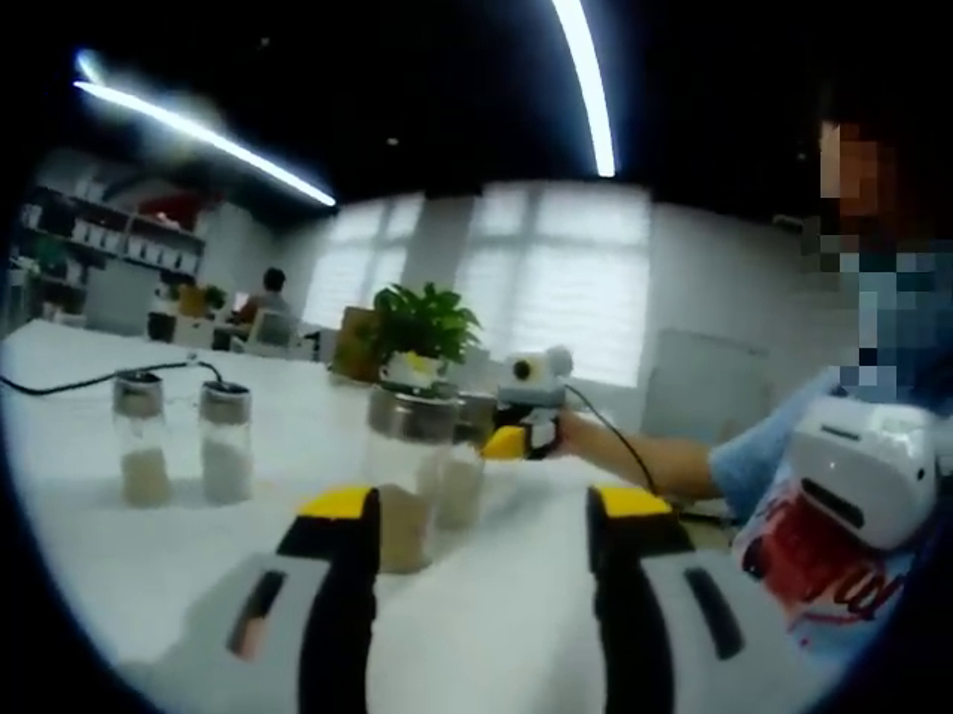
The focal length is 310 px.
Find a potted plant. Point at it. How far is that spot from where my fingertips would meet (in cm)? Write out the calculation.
Where the fingertips would meet: at (479, 472), depth ≈ 12.4 cm
Potted plant: at (422, 330), depth ≈ 95.4 cm
Ahead = object depth - fingertip depth = 95.4 - 12.4 = 83.0 cm
Right of the fingertips ≈ -19.6 cm
Down from the fingertips ≈ -11.8 cm
Distance = √(ahead² + right² + down²) = √(83.0² + (-19.6)² + (-11.8)²) = 86.1 cm
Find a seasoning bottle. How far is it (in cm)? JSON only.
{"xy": [224, 402], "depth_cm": 16.0}
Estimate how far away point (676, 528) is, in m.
0.072
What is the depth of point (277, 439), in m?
0.319
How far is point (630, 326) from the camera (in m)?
2.222
